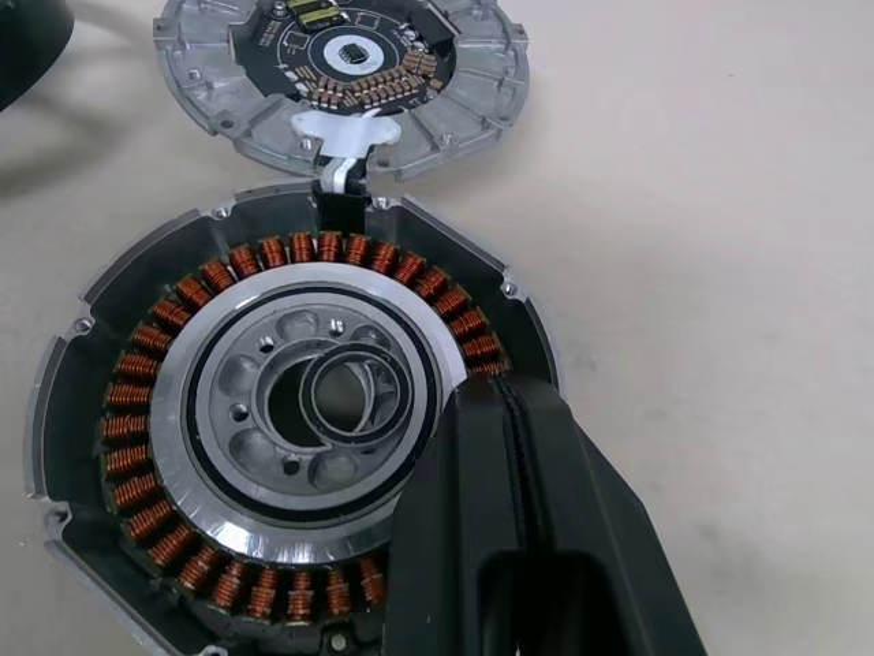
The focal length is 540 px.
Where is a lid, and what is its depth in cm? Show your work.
Pixel: (407, 85)
Endpoints: (174, 92), (526, 92)
Size in the image = 526 - 174 = 352 px
Physical size: about 8.7 cm
Distance = focal length * physical size / size in the image = 540 * 8.7 / 352 = 13.3 cm
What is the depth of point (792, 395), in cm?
13.5
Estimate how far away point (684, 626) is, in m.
0.053
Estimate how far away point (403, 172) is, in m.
0.123
